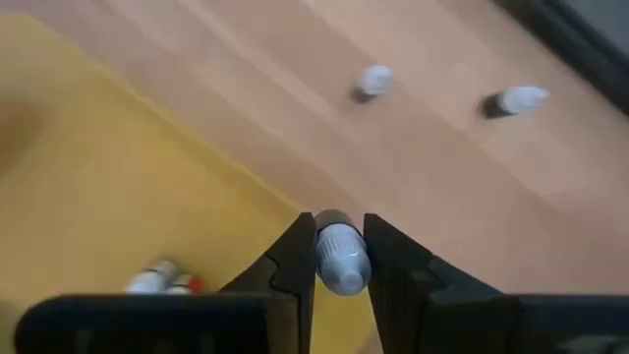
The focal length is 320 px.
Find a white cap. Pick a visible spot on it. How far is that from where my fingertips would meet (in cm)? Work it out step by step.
Where the fingertips would meet: pixel (344, 231), depth ≈ 10.9 cm
White cap: pixel (344, 269), depth ≈ 8.2 cm
Ahead = object depth - fingertip depth = 8.2 - 10.9 = -2.7 cm
Right of the fingertips ≈ -0.3 cm
Down from the fingertips ≈ 0.5 cm
Distance = sqrt(ahead^2 + right^2 + down^2) = sqrt((-2.7)^2 + (-0.3)^2 + 0.5^2) = 2.8 cm
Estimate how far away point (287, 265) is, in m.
0.067
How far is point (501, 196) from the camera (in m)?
0.250
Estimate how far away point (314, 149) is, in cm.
23.7
